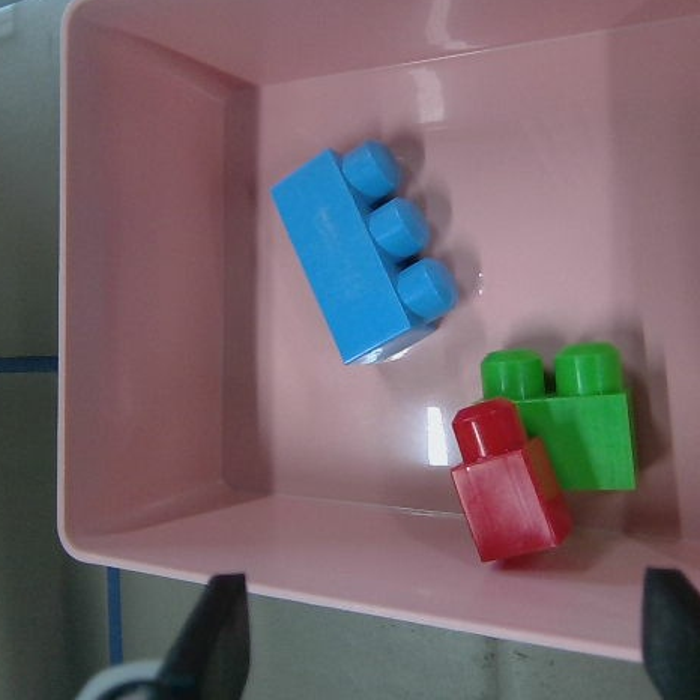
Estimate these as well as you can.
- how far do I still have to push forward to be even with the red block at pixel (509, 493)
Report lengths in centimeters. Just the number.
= 10.1
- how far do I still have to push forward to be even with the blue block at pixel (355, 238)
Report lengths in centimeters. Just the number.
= 16.7
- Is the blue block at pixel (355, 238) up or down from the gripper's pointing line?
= up
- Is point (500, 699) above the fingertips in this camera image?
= no
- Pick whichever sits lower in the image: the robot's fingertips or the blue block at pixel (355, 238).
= the robot's fingertips
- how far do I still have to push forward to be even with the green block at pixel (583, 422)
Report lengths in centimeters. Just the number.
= 12.0
